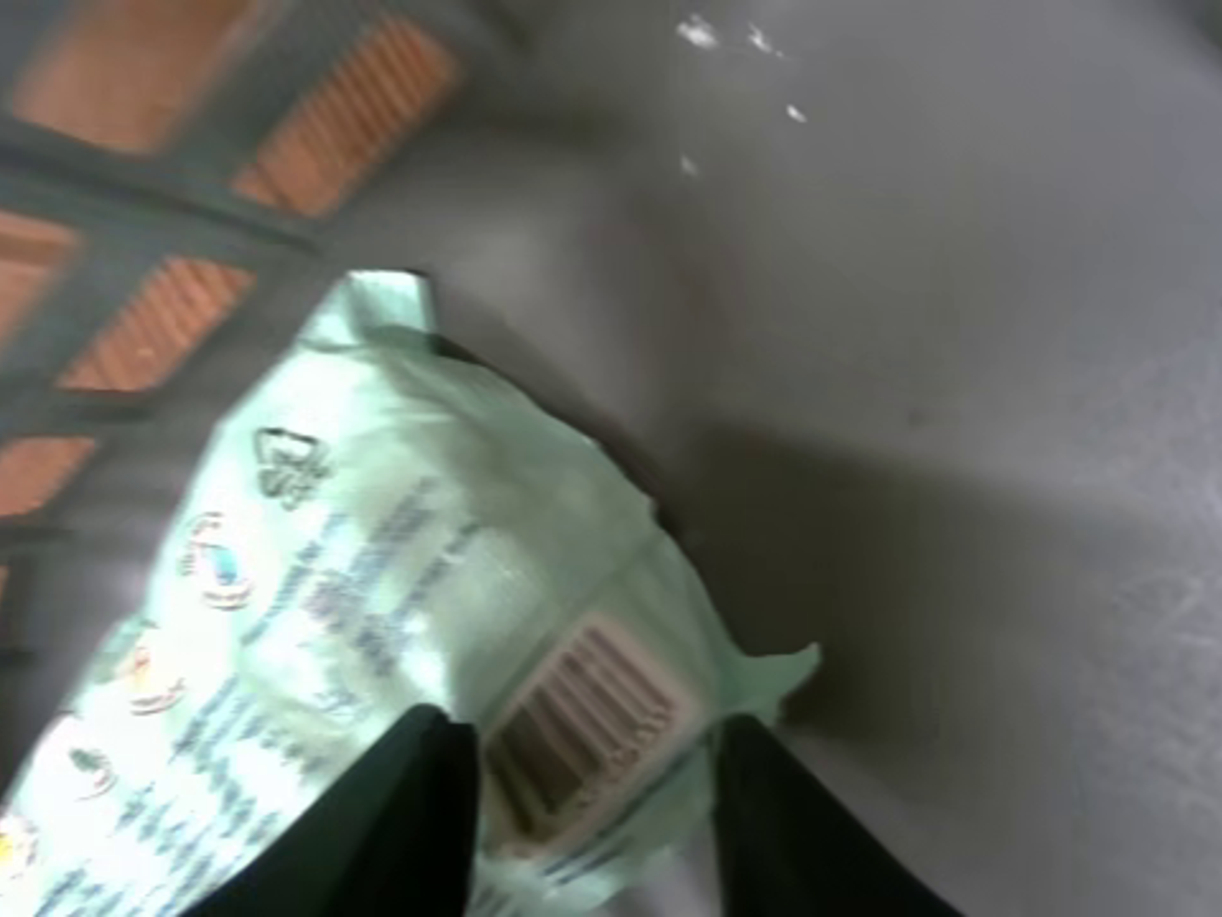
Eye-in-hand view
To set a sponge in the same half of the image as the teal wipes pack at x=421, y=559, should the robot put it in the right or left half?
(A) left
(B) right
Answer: A
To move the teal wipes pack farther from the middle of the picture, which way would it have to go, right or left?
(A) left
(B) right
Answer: A
